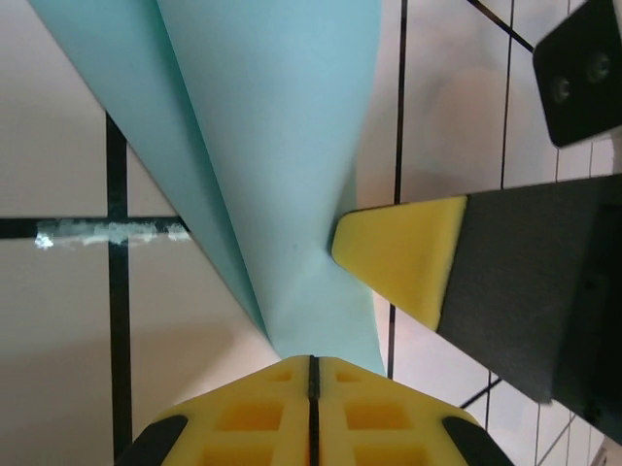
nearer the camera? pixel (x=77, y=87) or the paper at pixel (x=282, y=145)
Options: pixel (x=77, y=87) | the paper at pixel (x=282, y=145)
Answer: pixel (x=77, y=87)
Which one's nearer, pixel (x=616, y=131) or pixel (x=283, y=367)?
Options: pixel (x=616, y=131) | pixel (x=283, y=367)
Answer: pixel (x=283, y=367)
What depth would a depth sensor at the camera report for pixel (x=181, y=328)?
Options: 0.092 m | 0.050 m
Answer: 0.092 m
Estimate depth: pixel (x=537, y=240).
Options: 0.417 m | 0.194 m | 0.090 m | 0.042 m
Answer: 0.090 m
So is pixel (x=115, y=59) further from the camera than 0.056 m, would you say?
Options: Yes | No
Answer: Yes
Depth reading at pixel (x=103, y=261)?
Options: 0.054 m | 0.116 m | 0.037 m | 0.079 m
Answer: 0.079 m
